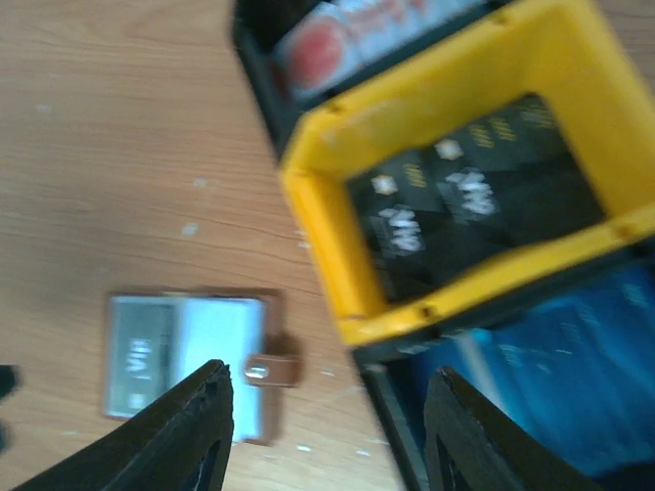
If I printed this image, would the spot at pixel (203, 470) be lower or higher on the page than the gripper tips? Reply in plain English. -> The spot at pixel (203, 470) is lower in the image.
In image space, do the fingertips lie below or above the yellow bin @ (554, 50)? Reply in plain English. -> In the camera image, the fingertips are below the yellow bin @ (554, 50).
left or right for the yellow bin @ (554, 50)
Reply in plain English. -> With the gripper as reference, the yellow bin sits to the right.
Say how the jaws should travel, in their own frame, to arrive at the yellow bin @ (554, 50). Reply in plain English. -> Using the gripper's own axes, the move from the fingertips to the yellow bin @ (554, 50) is 11.5cm right, 6.7cm up and 16.2cm forward.
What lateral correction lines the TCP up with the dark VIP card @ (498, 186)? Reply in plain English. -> The off-center distance of the dark VIP card @ (498, 186) from the gripper centerline is 10.1cm right.
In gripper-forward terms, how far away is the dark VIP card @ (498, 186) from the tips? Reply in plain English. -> Moving straight along its axis, the tool tip reaches the level of the dark VIP card @ (498, 186) after 16.3cm.
